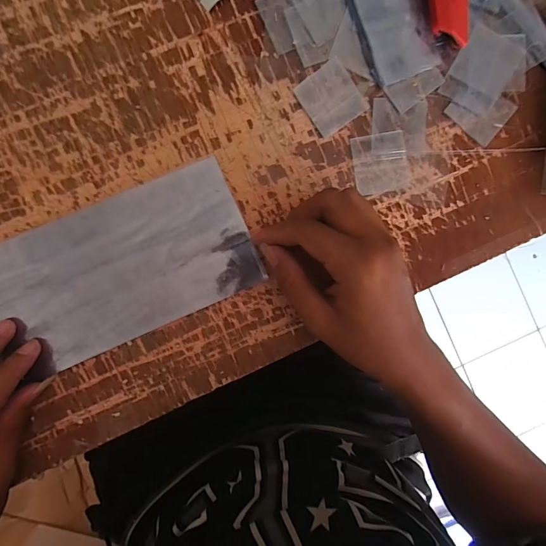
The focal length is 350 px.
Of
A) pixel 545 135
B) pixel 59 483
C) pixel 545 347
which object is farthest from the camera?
pixel 545 347

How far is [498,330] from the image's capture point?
1.374 metres

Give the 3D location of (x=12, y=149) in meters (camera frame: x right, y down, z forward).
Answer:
(-0.196, -0.093, 0.265)

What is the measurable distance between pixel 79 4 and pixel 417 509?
519 millimetres

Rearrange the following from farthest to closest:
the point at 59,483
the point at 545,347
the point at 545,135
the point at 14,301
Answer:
1. the point at 545,347
2. the point at 59,483
3. the point at 545,135
4. the point at 14,301

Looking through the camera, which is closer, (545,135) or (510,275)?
(545,135)

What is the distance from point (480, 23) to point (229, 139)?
0.224 m

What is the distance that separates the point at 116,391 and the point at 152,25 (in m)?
0.287

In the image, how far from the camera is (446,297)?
1511 mm

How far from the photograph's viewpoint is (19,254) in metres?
0.265

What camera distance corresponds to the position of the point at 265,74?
0.921 feet

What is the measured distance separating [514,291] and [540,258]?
0.141 meters

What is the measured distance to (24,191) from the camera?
26.7 cm

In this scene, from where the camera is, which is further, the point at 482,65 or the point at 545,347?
the point at 545,347

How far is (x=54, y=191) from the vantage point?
26.9cm

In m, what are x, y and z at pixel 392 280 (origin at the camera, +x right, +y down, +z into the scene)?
(0.076, 0.005, 0.225)

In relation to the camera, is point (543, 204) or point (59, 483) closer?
point (543, 204)

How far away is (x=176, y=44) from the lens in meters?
0.274

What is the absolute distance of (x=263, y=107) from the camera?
28.1 cm

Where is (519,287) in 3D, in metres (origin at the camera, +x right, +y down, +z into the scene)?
(0.874, 0.053, 1.250)

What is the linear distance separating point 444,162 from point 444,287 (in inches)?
53.60

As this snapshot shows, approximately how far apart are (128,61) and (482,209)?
0.310 meters

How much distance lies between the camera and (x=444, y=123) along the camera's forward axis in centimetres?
29.3
